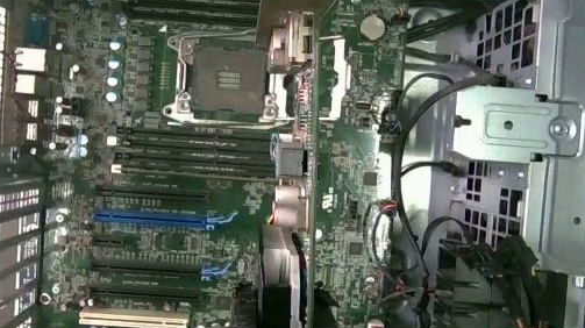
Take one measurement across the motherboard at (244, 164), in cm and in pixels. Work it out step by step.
Actual size ≈ 28.9 cm
Edge pixels: (31, 153), (389, 172)
Apparent size = √((389 − 31)² + (172 − 153)²) = 359 px
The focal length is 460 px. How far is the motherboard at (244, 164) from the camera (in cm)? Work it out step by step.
Depth = focal length × actual size ÷ apparent size = 460 × 28.9 ÷ 359 = 37.0 cm
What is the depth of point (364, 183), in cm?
37.4
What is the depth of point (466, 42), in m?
0.393
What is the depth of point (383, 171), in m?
0.376
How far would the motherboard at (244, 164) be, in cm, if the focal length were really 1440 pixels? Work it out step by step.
Depth = focal length × actual size ÷ apparent size = 1440 × 28.9 ÷ 359 = 115.9 cm
